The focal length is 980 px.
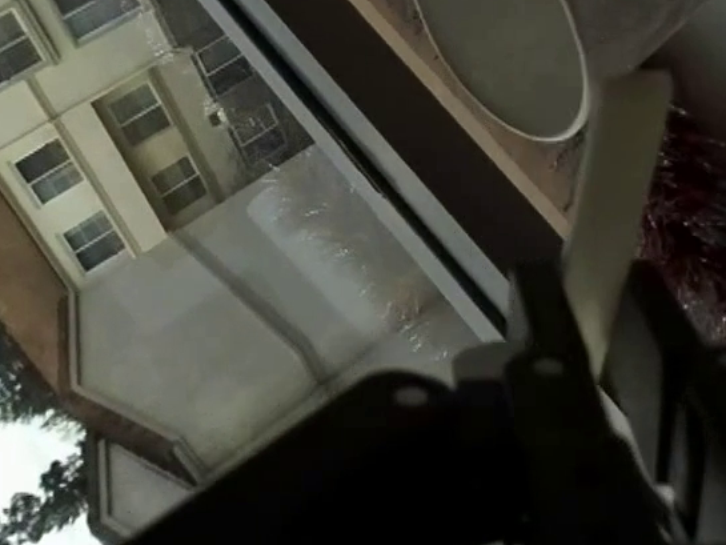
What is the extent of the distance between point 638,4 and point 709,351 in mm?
183

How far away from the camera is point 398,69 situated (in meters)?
0.609

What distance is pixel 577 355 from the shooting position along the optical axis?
0.130 metres

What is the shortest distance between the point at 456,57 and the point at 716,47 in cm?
12.7

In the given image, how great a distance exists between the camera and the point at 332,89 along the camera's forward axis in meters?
0.617

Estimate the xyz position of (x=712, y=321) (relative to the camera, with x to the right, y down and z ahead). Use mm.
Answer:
(158, 22, 436)

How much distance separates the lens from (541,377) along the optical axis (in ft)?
0.411

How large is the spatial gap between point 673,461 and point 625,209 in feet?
0.133

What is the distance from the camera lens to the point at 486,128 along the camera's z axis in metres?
0.557

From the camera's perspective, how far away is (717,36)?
15.30 inches

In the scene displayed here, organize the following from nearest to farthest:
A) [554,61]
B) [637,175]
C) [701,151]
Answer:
[637,175] < [554,61] < [701,151]

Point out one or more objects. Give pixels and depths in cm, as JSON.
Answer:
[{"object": "white spoon", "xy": [621, 184], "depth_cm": 15.1}]

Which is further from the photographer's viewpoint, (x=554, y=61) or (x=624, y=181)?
(x=554, y=61)

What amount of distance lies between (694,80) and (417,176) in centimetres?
20.5

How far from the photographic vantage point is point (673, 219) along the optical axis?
1.403 ft

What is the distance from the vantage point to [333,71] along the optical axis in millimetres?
613

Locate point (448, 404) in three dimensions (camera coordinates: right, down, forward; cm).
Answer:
(1.0, 1.6, 12.0)
